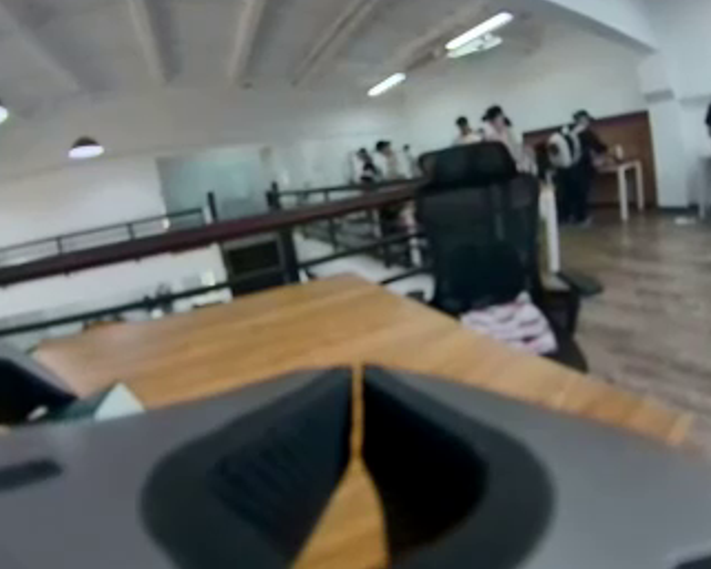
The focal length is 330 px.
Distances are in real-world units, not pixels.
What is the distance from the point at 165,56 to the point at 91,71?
51.42 inches

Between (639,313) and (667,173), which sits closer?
(639,313)

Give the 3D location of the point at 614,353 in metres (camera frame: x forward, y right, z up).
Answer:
(1.603, 1.408, -0.441)

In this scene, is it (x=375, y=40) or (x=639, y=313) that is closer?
(x=639, y=313)

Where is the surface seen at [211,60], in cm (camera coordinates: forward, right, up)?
(478.6, -264.0, 388.1)

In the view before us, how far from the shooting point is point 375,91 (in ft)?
17.878

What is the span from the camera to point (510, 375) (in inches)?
19.46

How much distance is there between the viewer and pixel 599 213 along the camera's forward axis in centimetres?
421.9

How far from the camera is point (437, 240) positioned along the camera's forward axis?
1.313m

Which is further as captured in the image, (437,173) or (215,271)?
(215,271)

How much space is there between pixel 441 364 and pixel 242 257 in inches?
202.87

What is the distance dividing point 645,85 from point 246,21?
17.777ft

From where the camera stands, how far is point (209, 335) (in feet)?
2.619

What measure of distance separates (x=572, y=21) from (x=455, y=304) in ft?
8.848

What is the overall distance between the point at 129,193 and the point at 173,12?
3.157 metres

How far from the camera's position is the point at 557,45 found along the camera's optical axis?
3718 millimetres

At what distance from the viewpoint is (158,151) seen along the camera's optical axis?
4.994 m

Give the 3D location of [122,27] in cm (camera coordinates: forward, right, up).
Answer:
(309.3, -324.5, 329.8)

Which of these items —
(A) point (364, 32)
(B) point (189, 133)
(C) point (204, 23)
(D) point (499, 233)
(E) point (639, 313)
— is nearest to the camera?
(D) point (499, 233)

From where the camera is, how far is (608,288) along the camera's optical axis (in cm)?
224.3

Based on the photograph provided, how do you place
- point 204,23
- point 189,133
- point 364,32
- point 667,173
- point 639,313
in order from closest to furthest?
point 639,313
point 667,173
point 204,23
point 364,32
point 189,133

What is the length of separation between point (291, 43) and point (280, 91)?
90.8 centimetres

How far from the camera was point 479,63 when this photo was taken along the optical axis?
15.762ft
